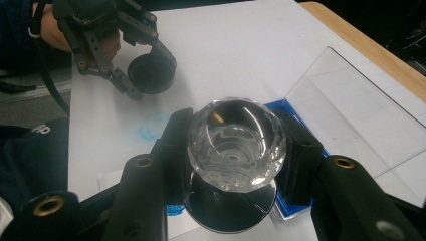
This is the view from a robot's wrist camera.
Query: distance camera point (127, 125)
Round it.
Result: From the viewpoint of this photo, point (127, 125) is 0.28 m away.
Query: I'd like the distance from the camera to point (101, 16). Round it.
Result: From where the picture was taken, point (101, 16) is about 0.23 m away.
Query: How far away does point (13, 177) sit from the point where this was shot? Round it.
Result: The depth of point (13, 177) is 0.26 m.
